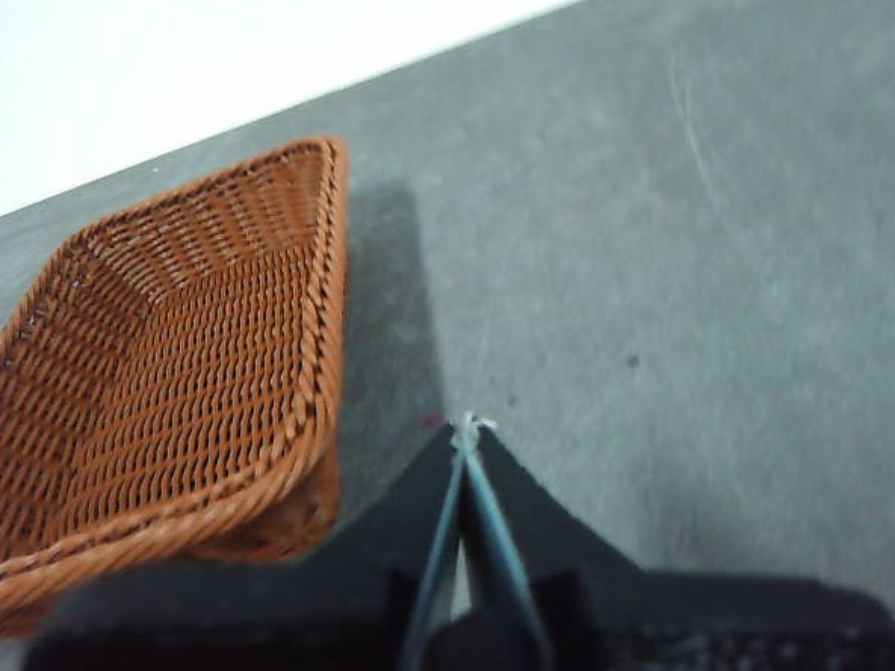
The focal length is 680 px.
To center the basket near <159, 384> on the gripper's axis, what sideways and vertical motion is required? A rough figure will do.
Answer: Left: 16 centimeters and down: 9 centimeters.
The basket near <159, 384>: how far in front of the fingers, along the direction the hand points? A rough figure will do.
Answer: 20 centimeters.
